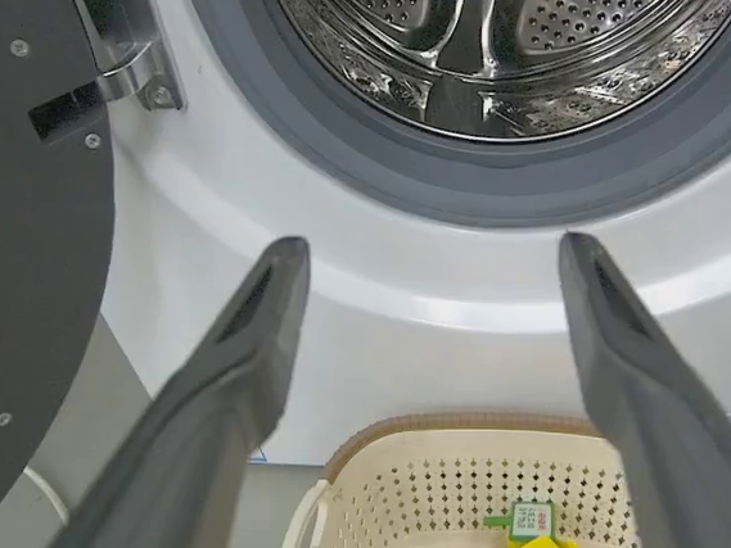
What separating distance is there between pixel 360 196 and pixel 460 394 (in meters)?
0.19

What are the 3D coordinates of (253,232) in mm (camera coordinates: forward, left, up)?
(439, 76, 28)

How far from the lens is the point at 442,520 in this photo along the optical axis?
56.8cm

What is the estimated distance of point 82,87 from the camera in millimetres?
333

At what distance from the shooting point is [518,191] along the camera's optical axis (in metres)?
0.39

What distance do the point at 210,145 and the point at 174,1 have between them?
0.09 m

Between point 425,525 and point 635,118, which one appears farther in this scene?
point 425,525

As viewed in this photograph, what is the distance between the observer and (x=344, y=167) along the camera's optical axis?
0.39 metres

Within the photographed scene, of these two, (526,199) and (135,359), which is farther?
(135,359)

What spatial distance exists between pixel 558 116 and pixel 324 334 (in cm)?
23.4

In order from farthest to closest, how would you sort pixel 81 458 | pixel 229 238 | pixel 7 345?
pixel 81 458, pixel 229 238, pixel 7 345

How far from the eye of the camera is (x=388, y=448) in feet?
1.66

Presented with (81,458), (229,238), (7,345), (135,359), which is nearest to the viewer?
(7,345)

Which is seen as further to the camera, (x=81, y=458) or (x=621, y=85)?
(x=81, y=458)

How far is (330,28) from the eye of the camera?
0.42 metres

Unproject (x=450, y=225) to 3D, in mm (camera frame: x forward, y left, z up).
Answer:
(413, -55, 32)

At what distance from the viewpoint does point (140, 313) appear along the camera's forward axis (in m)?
0.50

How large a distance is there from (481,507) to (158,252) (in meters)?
0.34

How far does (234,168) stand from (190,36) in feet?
0.29

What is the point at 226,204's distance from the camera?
43.1 centimetres

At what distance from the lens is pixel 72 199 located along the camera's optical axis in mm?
341

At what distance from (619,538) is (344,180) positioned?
38.2 cm

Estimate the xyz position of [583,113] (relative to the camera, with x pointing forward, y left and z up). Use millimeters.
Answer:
(410, -149, 110)
